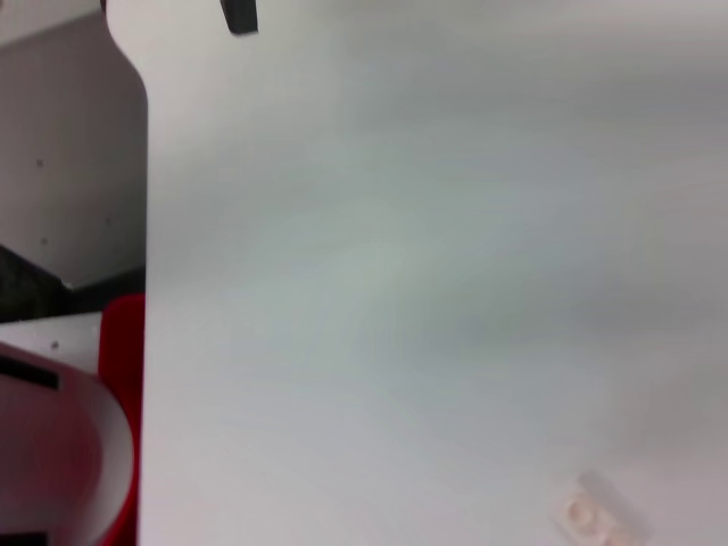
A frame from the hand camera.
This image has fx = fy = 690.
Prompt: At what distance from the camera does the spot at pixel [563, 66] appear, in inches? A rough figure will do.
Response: 13 in

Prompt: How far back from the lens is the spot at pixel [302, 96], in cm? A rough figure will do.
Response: 34 cm

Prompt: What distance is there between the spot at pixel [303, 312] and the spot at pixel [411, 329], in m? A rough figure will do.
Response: 0.05 m

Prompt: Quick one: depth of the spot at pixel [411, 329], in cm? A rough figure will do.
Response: 29 cm

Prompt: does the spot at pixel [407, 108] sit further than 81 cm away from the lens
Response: No

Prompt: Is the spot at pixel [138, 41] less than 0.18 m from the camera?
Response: No

